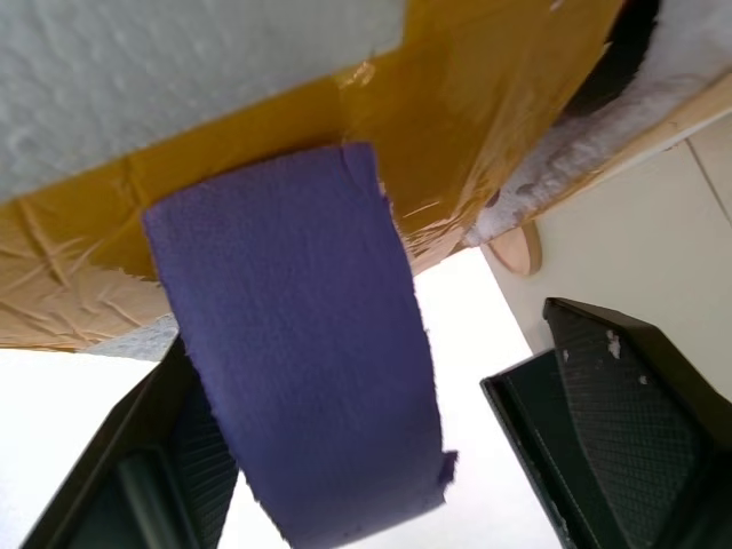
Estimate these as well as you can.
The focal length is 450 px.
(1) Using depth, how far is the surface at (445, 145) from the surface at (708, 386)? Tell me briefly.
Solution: 0.05 m or so.
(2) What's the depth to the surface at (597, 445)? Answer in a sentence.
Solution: The camera is 0.08 m from the surface at (597, 445).
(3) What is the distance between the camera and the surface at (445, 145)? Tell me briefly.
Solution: Maybe 0.07 m.
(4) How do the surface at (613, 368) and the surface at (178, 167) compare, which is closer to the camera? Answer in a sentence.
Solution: It looks like the surface at (178, 167) is nearer.
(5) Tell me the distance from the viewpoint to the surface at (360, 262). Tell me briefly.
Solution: Close to 0.06 m.
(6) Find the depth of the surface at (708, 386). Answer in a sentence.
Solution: The surface at (708, 386) sits about 0.06 m away.
